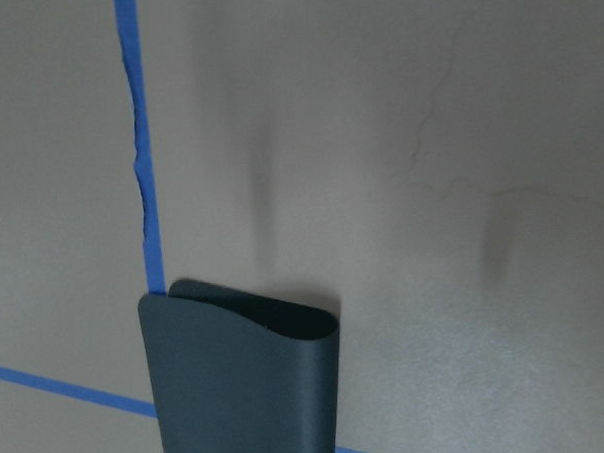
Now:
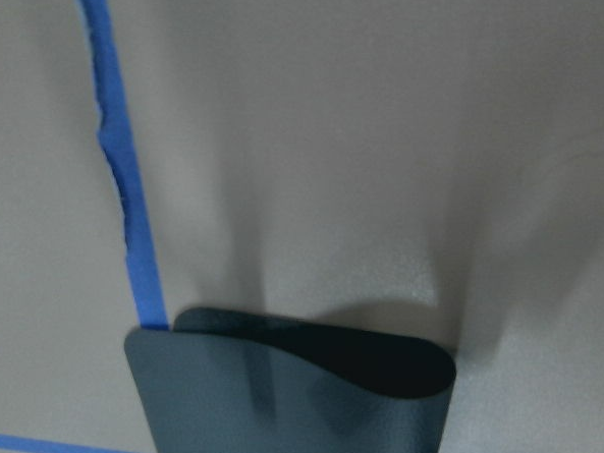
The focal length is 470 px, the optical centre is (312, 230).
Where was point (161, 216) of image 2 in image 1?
[165, 215]
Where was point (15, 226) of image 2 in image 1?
[80, 219]
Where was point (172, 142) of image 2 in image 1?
[174, 169]
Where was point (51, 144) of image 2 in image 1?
[107, 168]
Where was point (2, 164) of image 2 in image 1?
[78, 180]
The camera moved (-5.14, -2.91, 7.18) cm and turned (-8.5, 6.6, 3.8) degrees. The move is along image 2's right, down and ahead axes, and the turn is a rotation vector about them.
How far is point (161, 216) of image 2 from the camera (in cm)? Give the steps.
In image 1: (165, 215)
Lens distortion: small
With the camera's turn undone = (165, 215) rotated by (8.5, -6.6, -3.8) degrees = (97, 154)
Shift in x = 97 - 161 = -64 px
Pixels from centre = 97 - 312 = -215 px
Depth = (focal length × move right - pixels from centre × move ahead) / shift = (470 × (-5.14) - (-215) × 7.18) / (-64) = (-2415.8 - (-1543.7)) / (-64) = -872.1 / (-64) = 13.6 cm
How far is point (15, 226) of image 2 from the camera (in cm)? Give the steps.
In image 1: (80, 219)
Lens distortion: small
With the camera's turn undone = (80, 219) rotated by (8.5, -6.6, -3.8) degrees = (2, 164)
Shift in y = 164 - 226 = -62 px
Pixels from centre = 164 - 230 = -66 px
Depth = (focal length × move down - pixels from centre × move ahead) / shift = (470 × (-2.91) - (-66) × 7.18) / (-62) = (-1367.7 - (-473.88)) / (-62) = -893.82 / (-62) = 14.4 cm
